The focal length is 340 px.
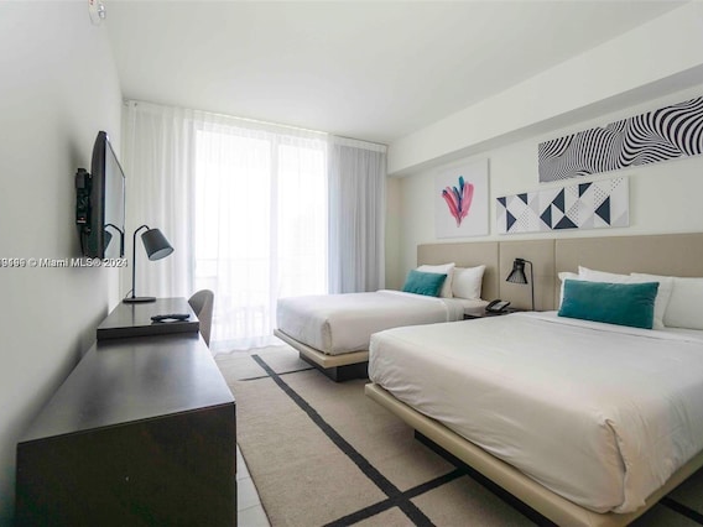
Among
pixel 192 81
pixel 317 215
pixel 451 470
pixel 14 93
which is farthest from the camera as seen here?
pixel 317 215

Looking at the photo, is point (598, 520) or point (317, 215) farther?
point (317, 215)

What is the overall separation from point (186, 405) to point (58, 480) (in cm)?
27

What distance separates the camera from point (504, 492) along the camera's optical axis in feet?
5.06

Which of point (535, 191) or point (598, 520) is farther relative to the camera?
point (535, 191)

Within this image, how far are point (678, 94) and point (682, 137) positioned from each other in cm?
33

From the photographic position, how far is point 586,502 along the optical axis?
3.51ft

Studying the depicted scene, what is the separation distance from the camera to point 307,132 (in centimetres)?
465

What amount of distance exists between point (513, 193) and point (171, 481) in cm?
379

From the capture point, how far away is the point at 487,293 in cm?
394

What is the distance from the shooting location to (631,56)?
2.42 m

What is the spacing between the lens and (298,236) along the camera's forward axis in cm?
463

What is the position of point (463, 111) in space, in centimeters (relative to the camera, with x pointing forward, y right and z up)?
(384, 127, 171)

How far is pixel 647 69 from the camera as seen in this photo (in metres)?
2.34

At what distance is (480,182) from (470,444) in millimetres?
3239

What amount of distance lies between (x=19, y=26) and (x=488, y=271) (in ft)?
12.9

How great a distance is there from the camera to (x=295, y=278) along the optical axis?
4.61 metres

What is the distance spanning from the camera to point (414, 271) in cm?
442

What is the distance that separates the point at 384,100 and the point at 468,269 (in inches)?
83.4

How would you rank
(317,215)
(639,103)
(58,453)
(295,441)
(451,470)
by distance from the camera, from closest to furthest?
(58,453) → (451,470) → (295,441) → (639,103) → (317,215)

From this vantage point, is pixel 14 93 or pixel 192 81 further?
pixel 192 81

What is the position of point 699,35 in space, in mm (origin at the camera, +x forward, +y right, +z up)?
(2095, 2214, 1449)

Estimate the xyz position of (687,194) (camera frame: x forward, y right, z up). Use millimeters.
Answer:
(2426, 2469, 504)
